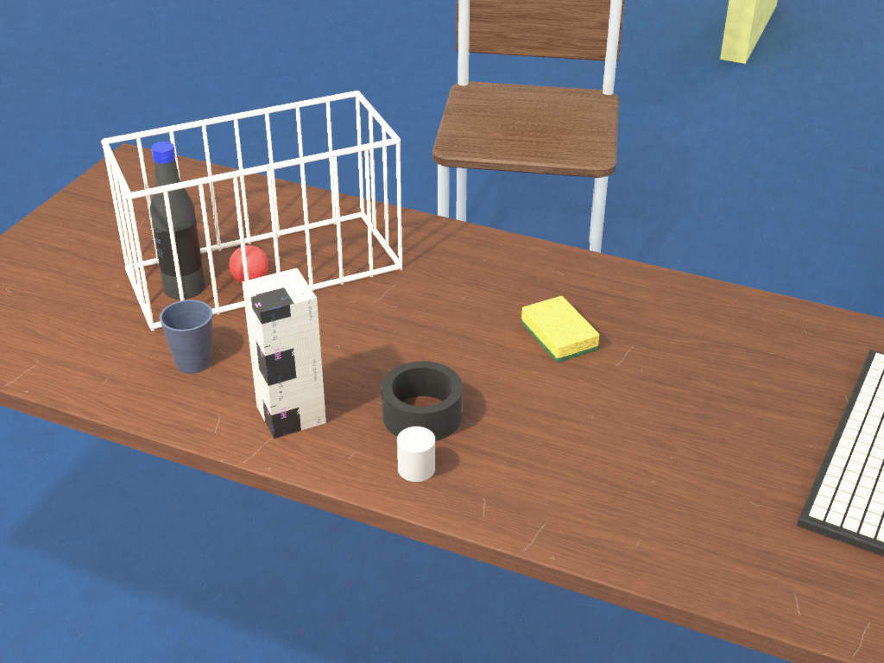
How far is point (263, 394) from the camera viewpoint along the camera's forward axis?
148.8 cm

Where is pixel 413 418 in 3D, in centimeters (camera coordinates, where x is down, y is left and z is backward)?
(10.6, 3.5, -147.5)

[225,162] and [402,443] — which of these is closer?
[402,443]

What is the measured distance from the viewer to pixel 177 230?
166.8 cm

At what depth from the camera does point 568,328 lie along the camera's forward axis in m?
1.639

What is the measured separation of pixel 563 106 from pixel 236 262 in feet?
5.095

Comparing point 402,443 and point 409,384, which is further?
point 409,384

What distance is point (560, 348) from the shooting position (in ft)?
5.282

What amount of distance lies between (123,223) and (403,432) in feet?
1.772

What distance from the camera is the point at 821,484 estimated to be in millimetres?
1421

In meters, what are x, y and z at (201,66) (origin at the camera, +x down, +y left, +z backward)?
(-0.953, 0.863, -4.333)

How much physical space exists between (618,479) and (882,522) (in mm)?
301

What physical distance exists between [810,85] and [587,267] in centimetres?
275.5

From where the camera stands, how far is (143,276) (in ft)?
5.326

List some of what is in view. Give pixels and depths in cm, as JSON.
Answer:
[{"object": "cup", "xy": [188, 334], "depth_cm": 155.4}]

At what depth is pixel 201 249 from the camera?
5.990 ft

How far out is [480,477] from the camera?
1.449m

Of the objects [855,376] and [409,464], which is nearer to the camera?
[409,464]
